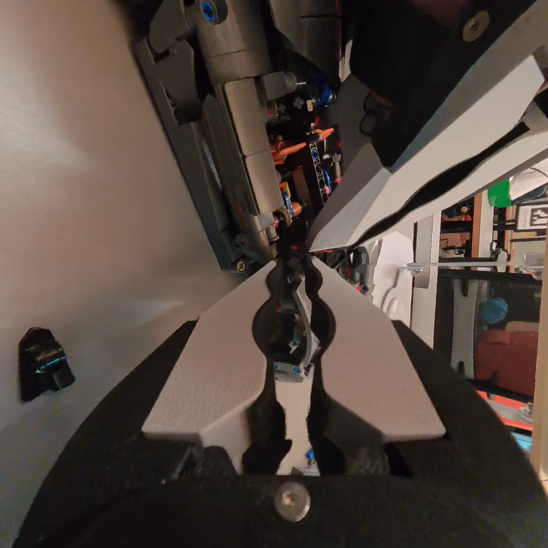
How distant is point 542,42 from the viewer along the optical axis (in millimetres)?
67

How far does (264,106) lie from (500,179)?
0.105 metres

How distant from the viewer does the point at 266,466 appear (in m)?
0.197

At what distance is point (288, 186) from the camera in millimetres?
167

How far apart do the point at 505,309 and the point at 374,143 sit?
1.303 metres

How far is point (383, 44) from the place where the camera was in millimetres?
97

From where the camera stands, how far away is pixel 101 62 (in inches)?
4.97

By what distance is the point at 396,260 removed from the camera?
1.248 ft

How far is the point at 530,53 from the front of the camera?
0.069 metres

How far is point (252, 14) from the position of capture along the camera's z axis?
11.4cm

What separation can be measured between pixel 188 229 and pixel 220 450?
0.115 metres

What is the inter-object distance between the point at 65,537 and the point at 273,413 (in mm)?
162

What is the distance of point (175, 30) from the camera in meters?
0.117

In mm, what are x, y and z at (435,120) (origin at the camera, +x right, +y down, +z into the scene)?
(43, -40, 80)

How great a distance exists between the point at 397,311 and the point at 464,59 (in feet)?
1.077

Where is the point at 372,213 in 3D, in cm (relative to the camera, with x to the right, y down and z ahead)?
(3.8, -2.2, 11.5)

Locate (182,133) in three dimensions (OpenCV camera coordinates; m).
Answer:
(-0.038, -0.059, 0.138)
